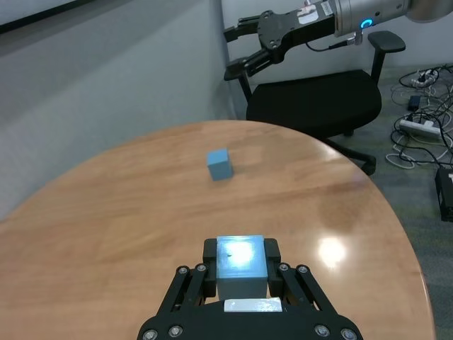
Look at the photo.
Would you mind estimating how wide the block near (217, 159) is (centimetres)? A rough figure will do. The block near (217, 159) measures 3 centimetres across.
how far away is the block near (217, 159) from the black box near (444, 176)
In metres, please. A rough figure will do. Straight-line distance, the black box near (444, 176) to the block near (217, 159): 1.18 metres.
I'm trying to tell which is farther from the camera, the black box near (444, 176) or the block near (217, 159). Between the block near (217, 159) and the black box near (444, 176), the one that lies farther from the camera is the black box.
